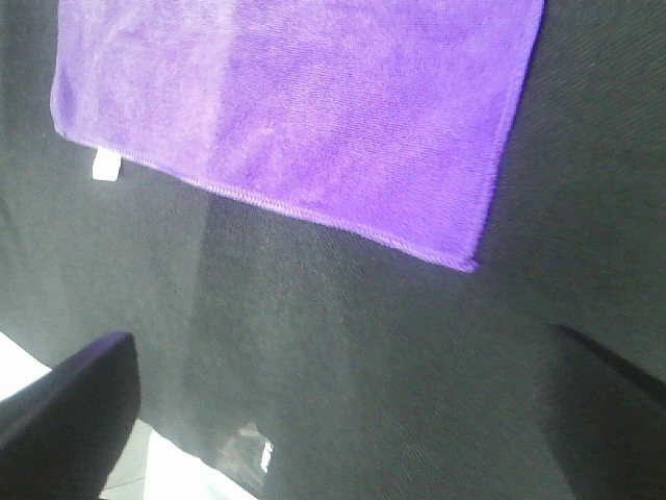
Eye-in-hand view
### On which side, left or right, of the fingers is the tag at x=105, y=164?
left

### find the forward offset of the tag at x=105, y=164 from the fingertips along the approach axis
0.247 meters

